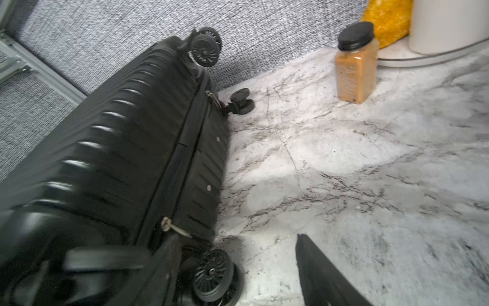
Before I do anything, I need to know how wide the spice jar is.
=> 63 mm
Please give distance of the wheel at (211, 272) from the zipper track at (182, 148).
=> 154 mm
